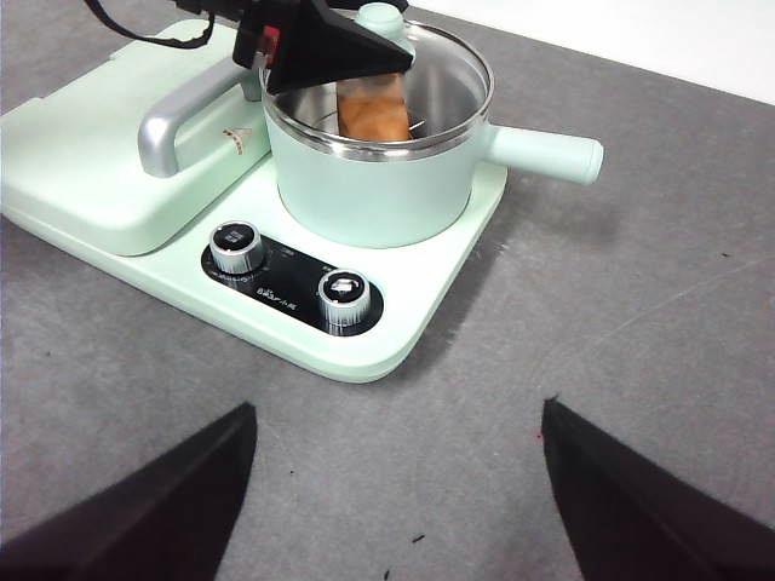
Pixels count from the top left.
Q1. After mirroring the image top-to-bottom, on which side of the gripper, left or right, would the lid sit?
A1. right

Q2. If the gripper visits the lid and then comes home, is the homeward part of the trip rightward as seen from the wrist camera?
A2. no

